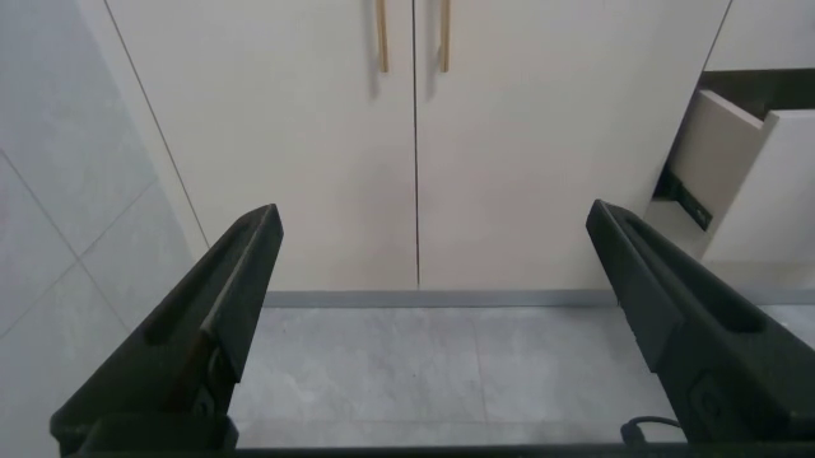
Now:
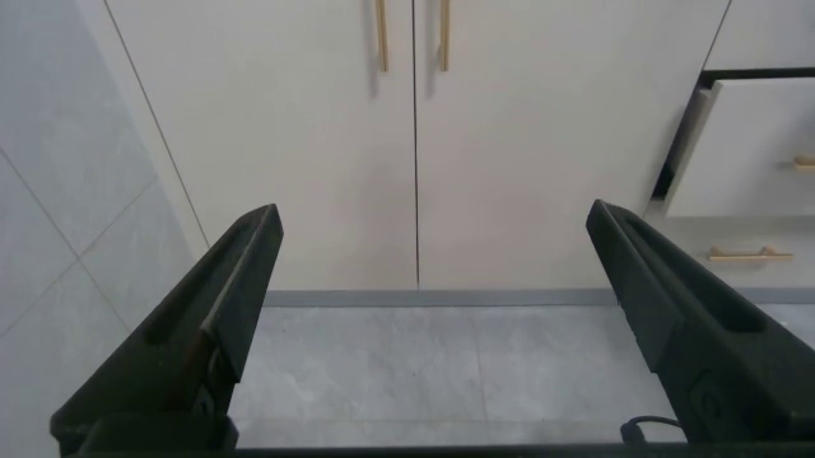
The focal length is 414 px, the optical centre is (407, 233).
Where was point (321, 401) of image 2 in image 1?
[321, 402]
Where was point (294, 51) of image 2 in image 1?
[294, 52]
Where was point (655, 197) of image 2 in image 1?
[655, 198]
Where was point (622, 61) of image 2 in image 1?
[622, 62]
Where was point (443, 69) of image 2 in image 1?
[444, 70]
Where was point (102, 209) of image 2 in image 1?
[102, 209]
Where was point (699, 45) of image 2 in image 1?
[699, 44]
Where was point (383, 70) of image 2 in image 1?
[384, 71]
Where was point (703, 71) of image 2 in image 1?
[704, 72]
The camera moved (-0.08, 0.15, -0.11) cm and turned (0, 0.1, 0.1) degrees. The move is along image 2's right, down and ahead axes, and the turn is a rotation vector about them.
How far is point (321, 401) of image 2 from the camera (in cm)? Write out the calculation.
Same point in image 1: (321, 402)
Lens distortion: small
Corrected for the turn = (321, 402) rotated by (0, -0.1, -0.1) degrees = (321, 402)
Parallax in y = 402 - 401 = 1 px, too small to triangulate
Depth by eye ≈ 77.3 cm
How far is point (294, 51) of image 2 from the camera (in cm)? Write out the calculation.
Same point in image 1: (294, 52)
Lens distortion: small
Corrected for the turn = (294, 52) rotated by (0, -0.1, -0.1) degrees = (293, 52)
Parallax in x = 293 - 294 = -1 px, too small to triangulate
Depth by eye ≈ 54.5 cm
